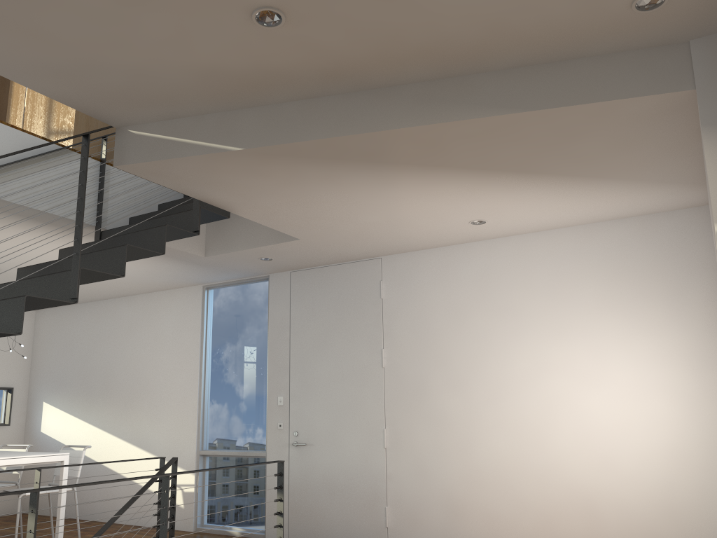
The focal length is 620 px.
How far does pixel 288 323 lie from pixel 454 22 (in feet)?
11.0

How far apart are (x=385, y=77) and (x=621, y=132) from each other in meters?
1.08

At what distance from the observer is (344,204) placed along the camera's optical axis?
3.68 metres

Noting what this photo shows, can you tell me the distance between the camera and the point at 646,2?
7.21ft

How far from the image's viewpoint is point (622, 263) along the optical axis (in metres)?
3.98

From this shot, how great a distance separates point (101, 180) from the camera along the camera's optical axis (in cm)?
406

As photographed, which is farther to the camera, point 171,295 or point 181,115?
point 171,295

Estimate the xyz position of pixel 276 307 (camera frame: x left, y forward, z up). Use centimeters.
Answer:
(70, 535, -19)

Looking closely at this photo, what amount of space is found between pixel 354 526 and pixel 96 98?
3.41 meters

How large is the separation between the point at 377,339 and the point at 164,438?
2.40 metres

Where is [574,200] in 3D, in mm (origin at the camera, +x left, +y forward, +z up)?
(-1275, 3663, 499)

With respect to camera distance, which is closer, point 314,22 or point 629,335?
point 314,22

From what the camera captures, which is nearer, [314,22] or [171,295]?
[314,22]

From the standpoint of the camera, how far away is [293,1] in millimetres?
2173

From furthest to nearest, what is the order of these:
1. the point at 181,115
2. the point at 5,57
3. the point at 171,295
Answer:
1. the point at 171,295
2. the point at 181,115
3. the point at 5,57

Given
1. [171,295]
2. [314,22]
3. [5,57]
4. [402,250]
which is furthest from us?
[171,295]

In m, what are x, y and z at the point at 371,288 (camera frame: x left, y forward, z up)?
(-0.10, 4.89, -0.02)

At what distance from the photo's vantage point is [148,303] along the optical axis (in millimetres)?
6183

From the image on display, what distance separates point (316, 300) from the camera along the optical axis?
515 centimetres

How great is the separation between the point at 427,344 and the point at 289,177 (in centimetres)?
188

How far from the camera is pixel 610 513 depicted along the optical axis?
3.77 meters

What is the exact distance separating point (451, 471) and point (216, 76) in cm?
303

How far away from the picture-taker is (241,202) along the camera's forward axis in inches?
142
